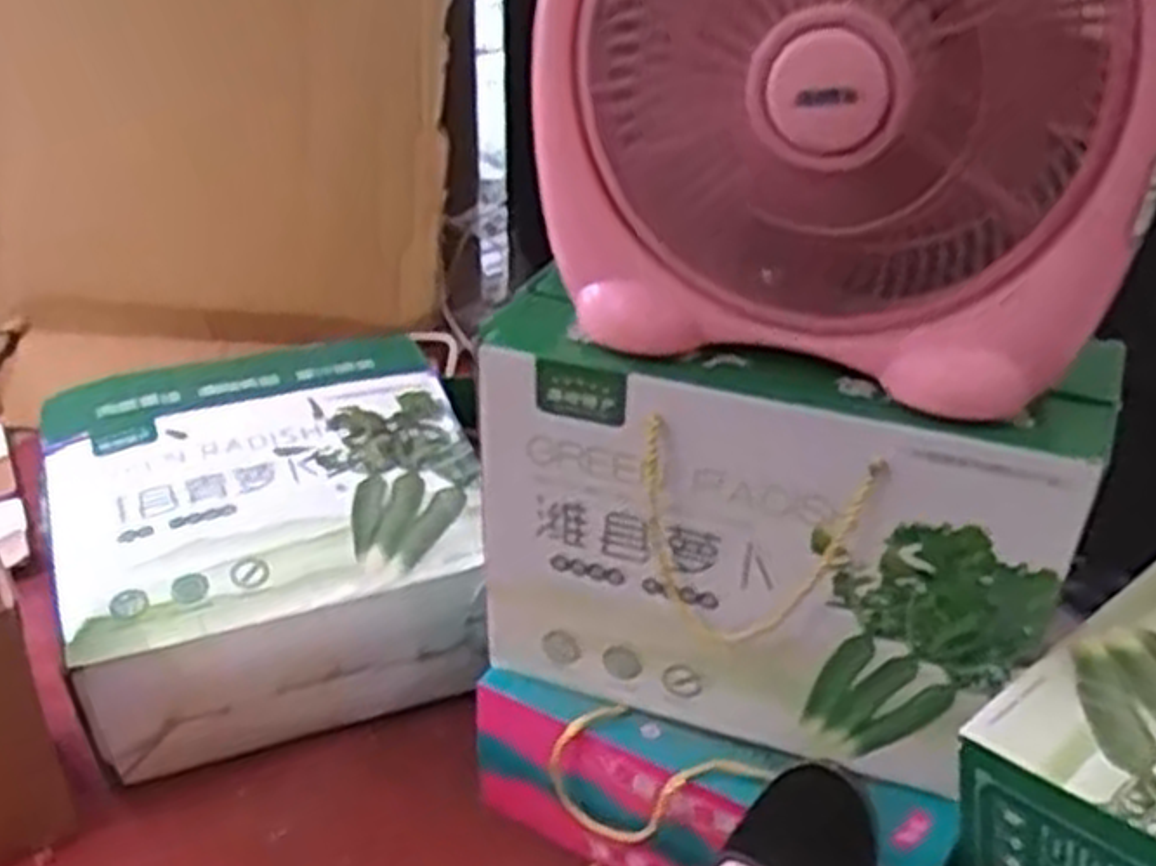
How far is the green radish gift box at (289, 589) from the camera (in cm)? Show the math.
Endpoints: (52, 592), (483, 520)
Actual size ~ 37.9 cm
Apparent size = sqrt((483 - 52)**2 + (592 - 520)**2) = 437 px
Focal length ~ 1290 px
Distance = focal length * actual size / apparent size = 1290 * 37.9 / 437 = 111.9 cm
